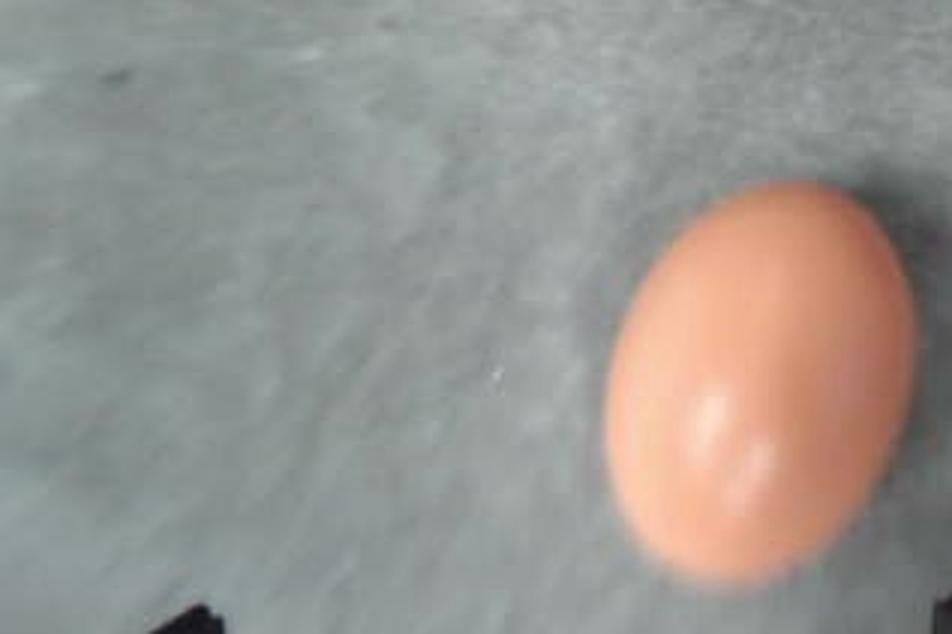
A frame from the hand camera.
[request] width of the egg? (in centimeters) Leave out the unit.
[reply] 4.4
[request] How much distance separates the camera from the egg? (in centimeters) Leave out the unit.
[reply] 18.6
